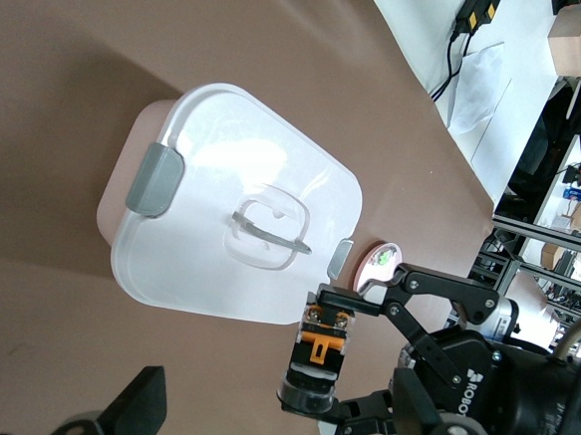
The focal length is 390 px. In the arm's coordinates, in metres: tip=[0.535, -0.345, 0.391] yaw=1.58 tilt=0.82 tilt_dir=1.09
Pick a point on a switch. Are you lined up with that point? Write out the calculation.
Switch: at (323, 348)
Spot straight below the gripper: (47, 194)
Error right in the picture ≈ 0.062 m
Error up in the picture ≈ -0.036 m
Picture right, in the arm's axes = (cos(yaw), sin(yaw)) = (cos(1.58), sin(1.58)) = (-0.009, 1.000)
Picture up, in the arm's axes = (-sin(yaw), cos(yaw)) = (-1.000, -0.009)
Move = error right · picture right + error up · picture up = 0.062 · (-0.009, 1.000) + (-0.036) · (-1.000, -0.009) = (0.035, 0.062) m
New position = tip + move = (0.535, -0.345) + (0.035, 0.062) = (0.570, -0.283) m
Distance to move = √(0.035² + 0.062²) = 0.071 m
Lined up (within 0.02 m)? 0.071 ≥ 0.02, so no
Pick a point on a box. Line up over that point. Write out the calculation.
Box: at (210, 168)
Spot straight below the gripper: (47, 194)
Error right in the picture ≈ 0.117 m
Error up in the picture ≈ 0.032 m
Picture right, in the arm's axes = (cos(yaw), sin(yaw)) = (cos(1.58), sin(1.58)) = (-0.009, 1.000)
Picture up, in the arm's axes = (-sin(yaw), cos(yaw)) = (-1.000, -0.009)
Move = error right · picture right + error up · picture up = 0.117 · (-0.009, 1.000) + 0.032 · (-1.000, -0.009) = (-0.033, 0.117) m
New position = tip + move = (0.535, -0.345) + (-0.033, 0.117) = (0.502, -0.228) m
Distance to move = √((-0.033)² + 0.117²) = 0.122 m
Lined up to begin with (within 0.02 m)? 0.122 ≥ 0.02, so no
